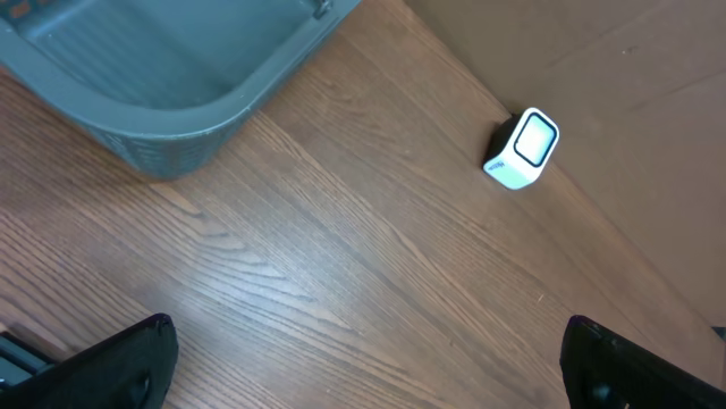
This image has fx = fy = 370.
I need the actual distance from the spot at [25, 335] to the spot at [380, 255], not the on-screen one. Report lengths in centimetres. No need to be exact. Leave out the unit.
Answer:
42
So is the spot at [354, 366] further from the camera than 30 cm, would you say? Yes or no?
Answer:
yes
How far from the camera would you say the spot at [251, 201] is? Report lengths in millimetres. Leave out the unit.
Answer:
491
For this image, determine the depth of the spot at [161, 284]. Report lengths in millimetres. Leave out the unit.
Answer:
427
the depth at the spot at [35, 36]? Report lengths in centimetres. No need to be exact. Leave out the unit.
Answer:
42
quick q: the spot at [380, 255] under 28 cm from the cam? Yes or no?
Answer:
no
